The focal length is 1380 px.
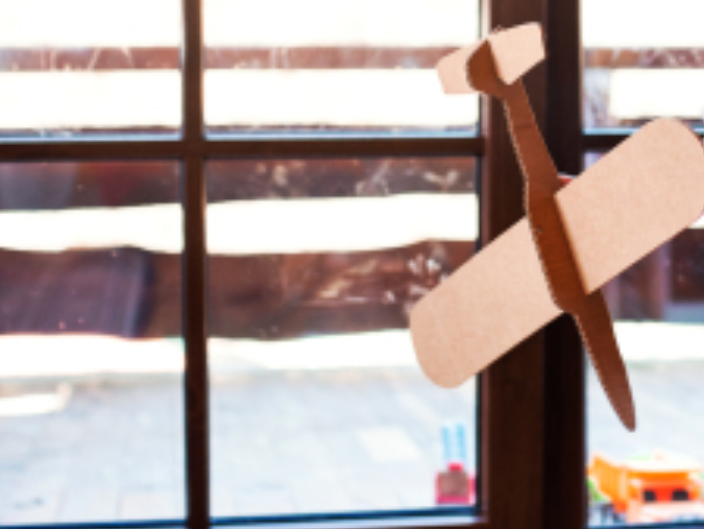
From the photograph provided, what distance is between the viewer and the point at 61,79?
1.75 metres

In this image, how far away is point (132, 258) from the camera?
1.77 metres

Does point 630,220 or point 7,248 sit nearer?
point 630,220

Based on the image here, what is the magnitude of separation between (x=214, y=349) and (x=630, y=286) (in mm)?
556

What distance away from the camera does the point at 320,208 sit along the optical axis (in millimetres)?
1775

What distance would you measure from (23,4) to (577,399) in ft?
2.83

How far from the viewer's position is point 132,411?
5.94ft

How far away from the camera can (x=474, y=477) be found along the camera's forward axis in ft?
6.04

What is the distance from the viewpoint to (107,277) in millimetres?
1777

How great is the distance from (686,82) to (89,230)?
798mm

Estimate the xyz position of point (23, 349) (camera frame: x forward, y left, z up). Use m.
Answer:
(1.79, 0.41, -0.10)

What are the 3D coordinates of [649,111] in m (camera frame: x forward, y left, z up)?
(1.81, -0.40, 0.20)

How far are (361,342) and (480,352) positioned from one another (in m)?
0.64

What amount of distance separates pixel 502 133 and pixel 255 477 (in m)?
0.55

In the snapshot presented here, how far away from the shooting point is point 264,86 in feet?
5.77

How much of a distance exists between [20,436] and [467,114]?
0.70 meters

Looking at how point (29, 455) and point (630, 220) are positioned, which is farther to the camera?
point (29, 455)

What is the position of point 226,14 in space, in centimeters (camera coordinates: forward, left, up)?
(175, 16, 32)

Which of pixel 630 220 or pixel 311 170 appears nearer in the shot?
pixel 630 220

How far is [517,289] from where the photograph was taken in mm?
1158

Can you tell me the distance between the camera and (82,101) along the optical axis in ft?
5.76
